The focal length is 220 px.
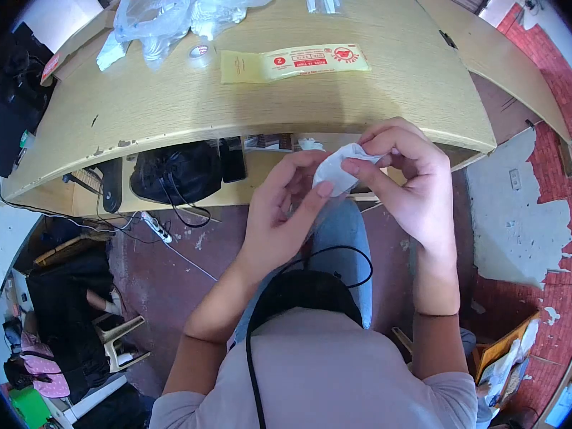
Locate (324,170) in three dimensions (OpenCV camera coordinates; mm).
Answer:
(36, -42, 201)

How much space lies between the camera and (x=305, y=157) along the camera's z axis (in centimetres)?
20.0

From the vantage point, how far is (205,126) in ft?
0.768

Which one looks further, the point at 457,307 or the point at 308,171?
the point at 457,307

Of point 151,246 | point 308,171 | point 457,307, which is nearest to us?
point 308,171

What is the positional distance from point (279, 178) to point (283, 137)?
486mm

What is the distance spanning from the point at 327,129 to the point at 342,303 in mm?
329

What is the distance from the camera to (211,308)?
0.862 feet

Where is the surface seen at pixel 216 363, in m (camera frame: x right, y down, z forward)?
(-0.102, 0.215, 0.254)

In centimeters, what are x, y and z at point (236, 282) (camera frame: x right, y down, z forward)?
(-5.7, 7.7, 23.7)

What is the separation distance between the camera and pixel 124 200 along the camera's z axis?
843mm

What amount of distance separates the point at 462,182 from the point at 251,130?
172.4cm

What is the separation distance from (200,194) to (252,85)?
0.497m

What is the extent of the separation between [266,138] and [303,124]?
1.397 feet

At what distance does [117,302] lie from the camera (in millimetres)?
1114

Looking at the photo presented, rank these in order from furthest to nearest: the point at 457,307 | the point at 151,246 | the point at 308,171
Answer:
the point at 151,246 > the point at 457,307 > the point at 308,171

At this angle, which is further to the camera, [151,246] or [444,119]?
[151,246]

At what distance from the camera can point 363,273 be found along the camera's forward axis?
1.678 feet

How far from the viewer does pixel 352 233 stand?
569 mm

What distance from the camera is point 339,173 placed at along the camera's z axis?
0.196m

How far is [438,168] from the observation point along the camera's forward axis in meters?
0.137

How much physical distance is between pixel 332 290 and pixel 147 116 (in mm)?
441
